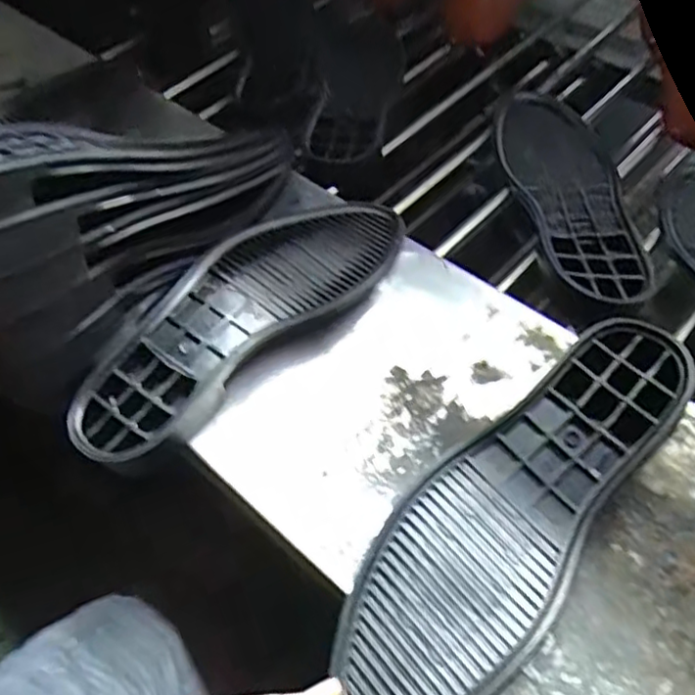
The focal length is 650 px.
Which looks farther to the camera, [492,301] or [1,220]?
[492,301]

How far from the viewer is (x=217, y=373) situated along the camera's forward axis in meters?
0.423

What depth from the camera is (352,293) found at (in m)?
0.477

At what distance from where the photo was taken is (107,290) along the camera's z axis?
1.416 feet

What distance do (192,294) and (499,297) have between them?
0.730ft

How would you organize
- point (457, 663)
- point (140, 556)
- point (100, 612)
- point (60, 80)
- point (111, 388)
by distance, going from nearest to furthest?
point (457, 663) < point (111, 388) < point (100, 612) < point (60, 80) < point (140, 556)

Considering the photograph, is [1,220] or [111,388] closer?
[1,220]

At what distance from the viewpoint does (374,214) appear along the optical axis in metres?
0.536

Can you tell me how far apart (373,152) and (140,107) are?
0.898 feet

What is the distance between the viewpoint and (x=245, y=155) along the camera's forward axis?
1.516ft

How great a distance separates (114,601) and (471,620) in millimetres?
360

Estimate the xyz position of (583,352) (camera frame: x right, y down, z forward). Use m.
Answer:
(0.150, 0.003, 0.415)

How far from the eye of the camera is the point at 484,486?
1.226ft

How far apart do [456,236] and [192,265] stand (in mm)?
236

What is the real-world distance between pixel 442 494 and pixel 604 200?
32.9 cm

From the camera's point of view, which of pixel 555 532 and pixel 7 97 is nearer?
pixel 555 532

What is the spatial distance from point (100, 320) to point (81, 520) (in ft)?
2.583

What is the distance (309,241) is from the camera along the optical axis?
0.509 metres

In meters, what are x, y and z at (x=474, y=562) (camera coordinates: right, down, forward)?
(0.068, 0.116, 0.353)

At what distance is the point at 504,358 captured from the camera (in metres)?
0.446

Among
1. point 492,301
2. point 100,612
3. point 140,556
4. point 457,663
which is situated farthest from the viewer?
point 140,556

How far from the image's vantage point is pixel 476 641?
33.7 cm

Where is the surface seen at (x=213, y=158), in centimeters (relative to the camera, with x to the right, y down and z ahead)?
(-9.1, -12.8, 44.4)
